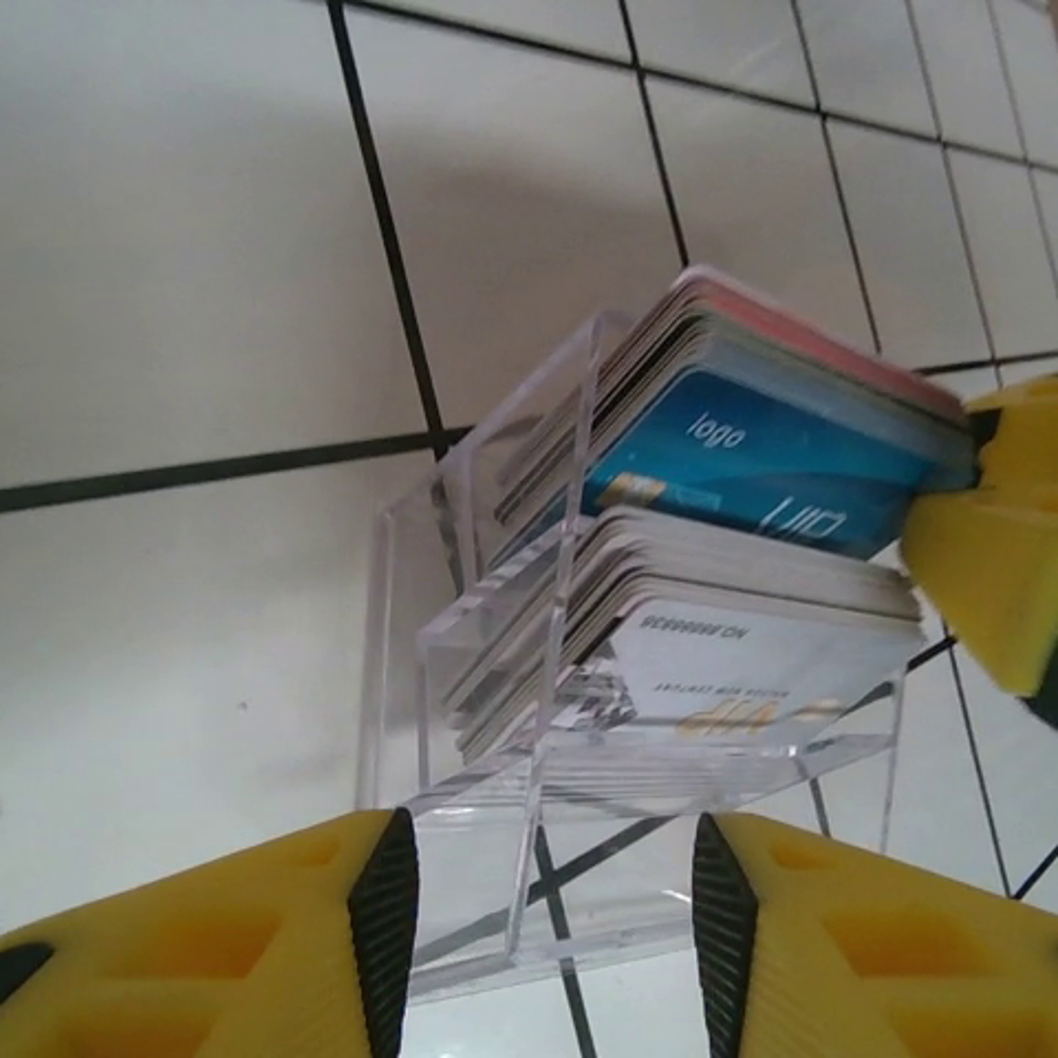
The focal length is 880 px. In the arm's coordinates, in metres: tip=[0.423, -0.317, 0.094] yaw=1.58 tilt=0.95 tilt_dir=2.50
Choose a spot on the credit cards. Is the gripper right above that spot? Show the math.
Credit cards: at (768, 452)
Where the gripper would land: (257, 810)
Offset right in the image: about 0.052 m
Offset up in the image: about 0.059 m
Image right, in the arm's axes = (cos(yaw), sin(yaw)) = (cos(1.58), sin(1.58)) = (-0.009, 1.000)
Image up, in the arm's axes = (-sin(yaw), cos(yaw)) = (-1.000, -0.009)
Move = offset right * image right + offset up * image up = 0.052 * (-0.009, 1.000) + 0.059 * (-1.000, -0.009) = (-0.059, 0.051) m
New position = tip + move = (0.423, -0.317) + (-0.059, 0.051) = (0.364, -0.266) m
Length of the move = sqrt((-0.059)^2 + 0.051^2) = 0.078 m
Lined up (within 0.02 m)? 0.078 >= 0.02, so no
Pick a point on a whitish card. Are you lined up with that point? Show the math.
Whitish card: at (757, 662)
Where the gripper would land: (257, 810)
Offset right in the image: about 0.065 m
Offset up in the image: about 0.026 m
Image right, in the arm's axes = (cos(yaw), sin(yaw)) = (cos(1.58), sin(1.58)) = (-0.009, 1.000)
Image up, in the arm's axes = (-sin(yaw), cos(yaw)) = (-1.000, -0.009)
Move = offset right * image right + offset up * image up = 0.065 * (-0.009, 1.000) + 0.026 * (-1.000, -0.009) = (-0.027, 0.065) m
New position = tip + move = (0.423, -0.317) + (-0.027, 0.065) = (0.396, -0.252) m
Length of the move = sqrt((-0.027)^2 + 0.065^2) = 0.070 m
Lined up (within 0.02 m)? 0.070 >= 0.02, so no
